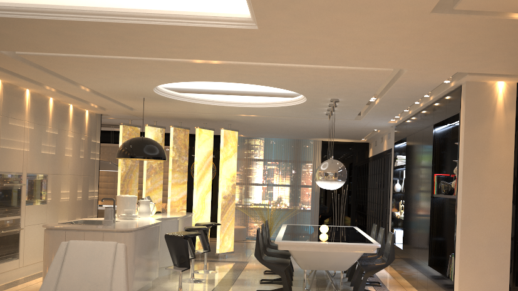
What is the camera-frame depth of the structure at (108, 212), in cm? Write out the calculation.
Opposite edges: (107, 197), (109, 224)
True size parallel to the image plane ≈ 32.7 cm
Size in the image = √((109 − 107)² + (224 − 197)²) = 27 px
Focal length ≈ 560 px
Distance = focal length × true size ÷ size in the image = 560 × 32.7 ÷ 27 = 678.2 cm
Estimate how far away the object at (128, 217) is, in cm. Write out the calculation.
Opposite edges: (119, 218), (138, 218)
True size parallel to the image plane ≈ 27.1 cm
Size in the image = 138 − 119 = 19 px
Distance = focal length × true size ÷ size in the image = 560 × 27.1 ÷ 19 = 798.7 cm
